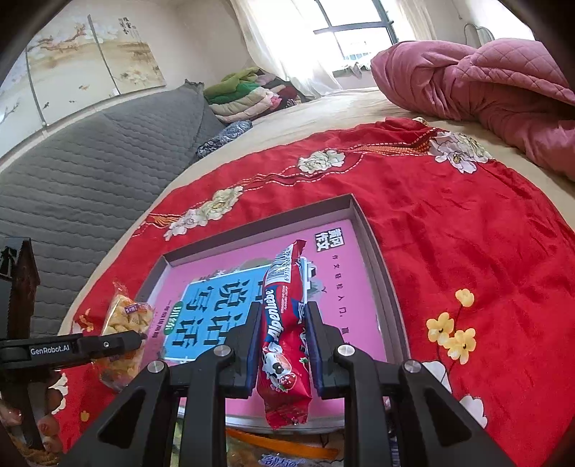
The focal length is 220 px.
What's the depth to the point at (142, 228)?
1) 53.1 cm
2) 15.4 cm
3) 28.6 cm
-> 1
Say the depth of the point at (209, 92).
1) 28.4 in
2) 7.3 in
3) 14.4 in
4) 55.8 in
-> 4
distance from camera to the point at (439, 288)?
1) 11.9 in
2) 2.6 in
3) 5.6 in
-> 3
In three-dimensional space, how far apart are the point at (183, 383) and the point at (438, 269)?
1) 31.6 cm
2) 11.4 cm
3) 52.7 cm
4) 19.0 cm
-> 4
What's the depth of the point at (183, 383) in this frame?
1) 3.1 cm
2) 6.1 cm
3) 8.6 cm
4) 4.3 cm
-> 2
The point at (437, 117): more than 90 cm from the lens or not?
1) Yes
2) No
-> 2
